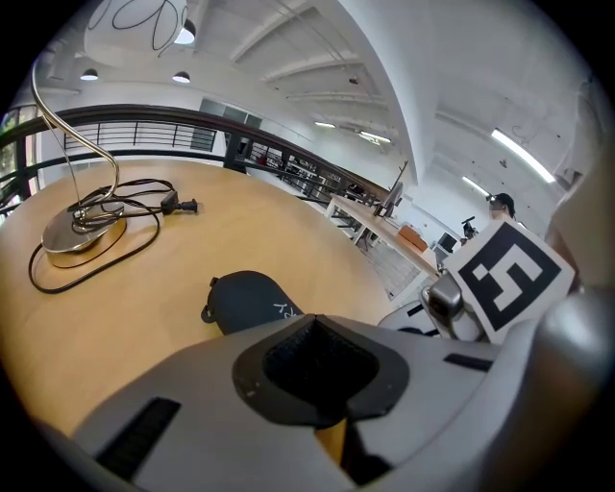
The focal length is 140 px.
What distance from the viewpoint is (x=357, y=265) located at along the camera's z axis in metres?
0.346

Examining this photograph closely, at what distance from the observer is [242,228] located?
0.272 m

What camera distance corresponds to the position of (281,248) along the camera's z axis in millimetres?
275

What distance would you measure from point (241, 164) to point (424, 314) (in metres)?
1.094

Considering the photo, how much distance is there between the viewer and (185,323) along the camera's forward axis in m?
0.106

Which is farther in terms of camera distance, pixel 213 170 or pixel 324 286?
pixel 213 170

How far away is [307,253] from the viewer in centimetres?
29.9

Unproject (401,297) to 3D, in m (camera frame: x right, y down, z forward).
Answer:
(0.630, 0.359, 0.872)

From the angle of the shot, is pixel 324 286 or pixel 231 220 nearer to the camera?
pixel 324 286

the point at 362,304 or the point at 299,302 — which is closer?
the point at 299,302

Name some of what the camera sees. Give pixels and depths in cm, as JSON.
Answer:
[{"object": "case", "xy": [245, 299], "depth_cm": 10.9}]

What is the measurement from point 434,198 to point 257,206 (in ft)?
19.230

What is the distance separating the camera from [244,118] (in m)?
4.036

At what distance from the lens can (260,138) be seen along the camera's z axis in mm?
781

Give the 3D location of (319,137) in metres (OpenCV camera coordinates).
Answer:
(0.429, -4.707, 5.481)

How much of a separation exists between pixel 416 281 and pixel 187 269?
3.552ft

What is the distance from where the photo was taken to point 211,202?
0.299 m

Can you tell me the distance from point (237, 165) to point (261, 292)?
0.995m
